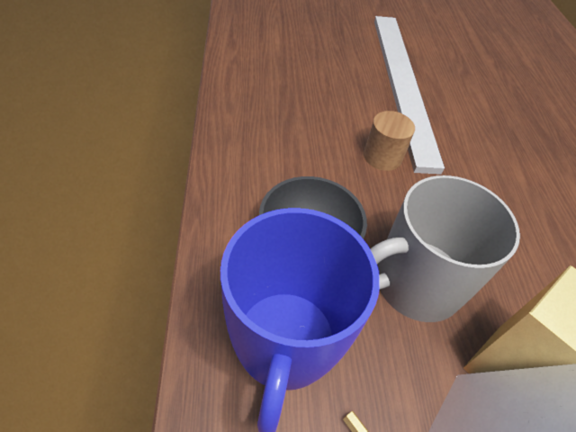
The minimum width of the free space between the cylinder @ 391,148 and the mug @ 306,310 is 15.0 centimeters.
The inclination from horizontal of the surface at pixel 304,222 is 90 degrees.
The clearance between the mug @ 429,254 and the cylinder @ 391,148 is 8.1 centimeters.
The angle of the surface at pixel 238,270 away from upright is 2 degrees.
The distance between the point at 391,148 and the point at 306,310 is 16.8 centimeters.
